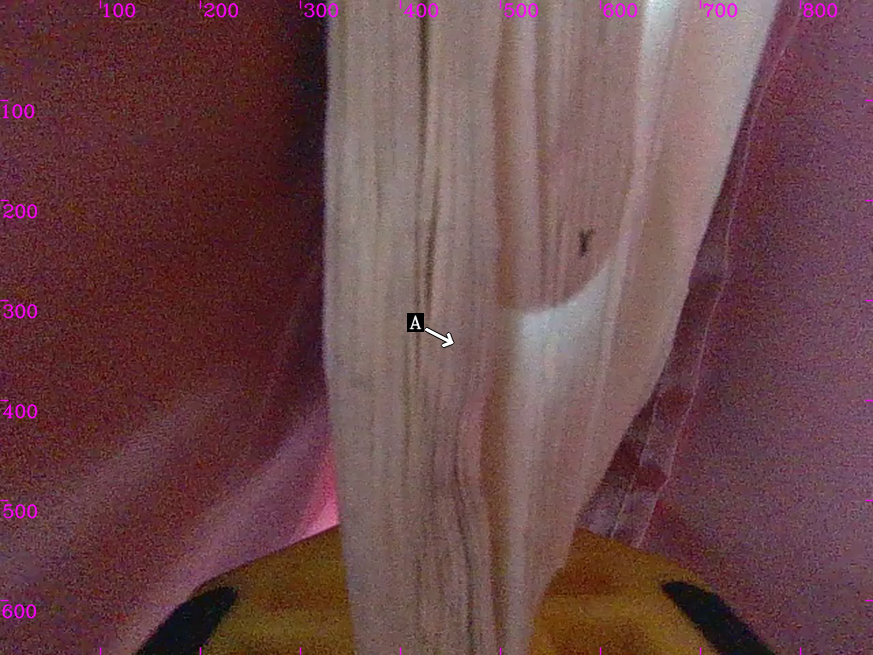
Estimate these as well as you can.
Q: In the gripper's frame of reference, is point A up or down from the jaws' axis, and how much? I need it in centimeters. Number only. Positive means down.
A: -4.7
